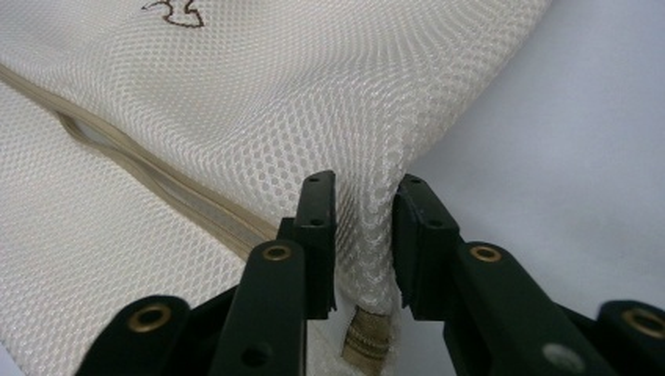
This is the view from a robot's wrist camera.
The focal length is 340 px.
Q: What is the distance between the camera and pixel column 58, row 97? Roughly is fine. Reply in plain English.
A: Somewhere near 196 millimetres.
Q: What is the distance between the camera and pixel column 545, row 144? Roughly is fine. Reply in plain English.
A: Somewhere near 142 millimetres.
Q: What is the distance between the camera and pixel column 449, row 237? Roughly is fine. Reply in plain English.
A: Somewhere near 70 millimetres.
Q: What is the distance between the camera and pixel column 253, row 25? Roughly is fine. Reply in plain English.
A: Somewhere near 199 millimetres.
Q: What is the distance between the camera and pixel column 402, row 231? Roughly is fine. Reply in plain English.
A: Somewhere near 84 millimetres.
